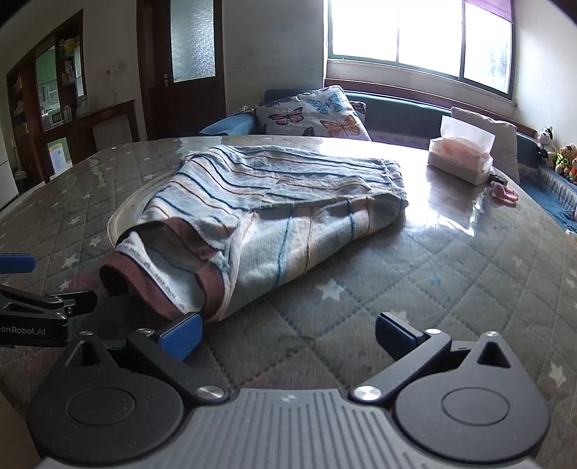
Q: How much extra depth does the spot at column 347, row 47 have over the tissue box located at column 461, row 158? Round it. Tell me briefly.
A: Roughly 5 feet.
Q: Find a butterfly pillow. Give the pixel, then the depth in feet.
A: column 309, row 113, 5 feet
